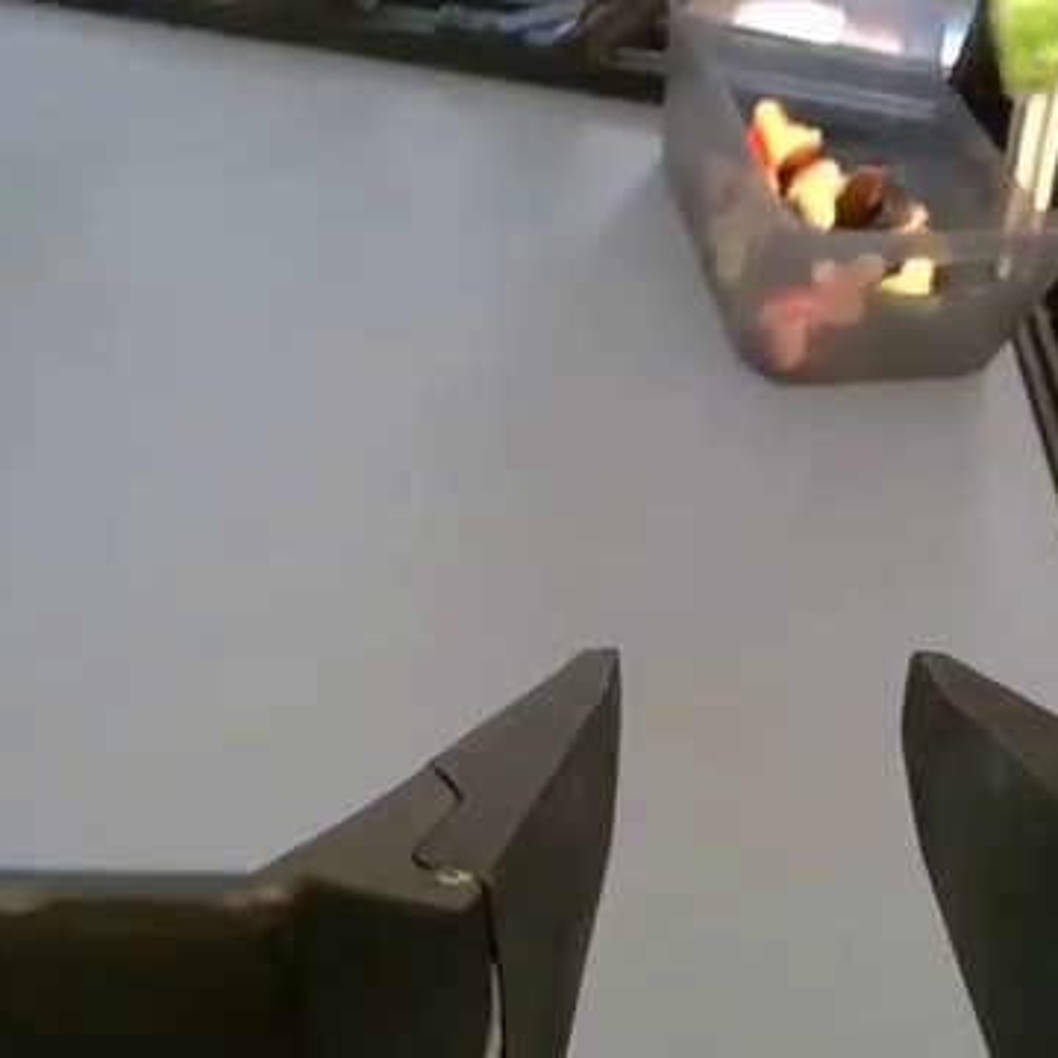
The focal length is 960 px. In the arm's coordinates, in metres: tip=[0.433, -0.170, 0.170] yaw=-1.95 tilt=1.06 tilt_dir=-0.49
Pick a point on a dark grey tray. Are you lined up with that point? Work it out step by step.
Dark grey tray: pixel (865, 251)
Where the gripper would land if lowered straight down: (570, 1048)
Error right in the picture: about 0.083 m
Error up in the picture: about 0.242 m
Picture right, in the arm's axes = (cos(yaw), sin(yaw)) = (cos(-1.95), sin(-1.95)) = (-0.370, -0.929)
Picture up, in the arm's axes = (-sin(yaw), cos(yaw)) = (0.929, -0.370)
Move = error right * picture right + error up * picture up = 0.083 * (-0.370, -0.929) + 0.242 * (0.929, -0.370) = (0.194, -0.167) m
Target = tip + move = (0.433, -0.170) + (0.194, -0.167) = (0.627, -0.337) m
Distance to move = sqrt(0.194^2 + (-0.167)^2) = 0.256 m
Lined up (within 0.02 m)? 0.256 >= 0.02, so no
